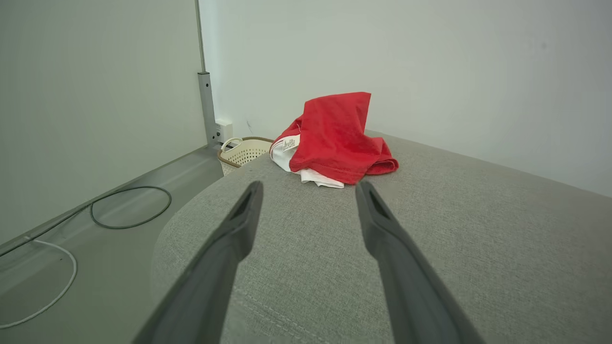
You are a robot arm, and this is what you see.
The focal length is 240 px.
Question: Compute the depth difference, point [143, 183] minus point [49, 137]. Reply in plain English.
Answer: by 11.3 in

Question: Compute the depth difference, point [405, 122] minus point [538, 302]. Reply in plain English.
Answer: by 17.7 in

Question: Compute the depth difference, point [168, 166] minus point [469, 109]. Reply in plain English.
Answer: by 12.1 in

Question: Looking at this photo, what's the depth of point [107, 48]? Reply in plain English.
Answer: It's 22.2 in away.

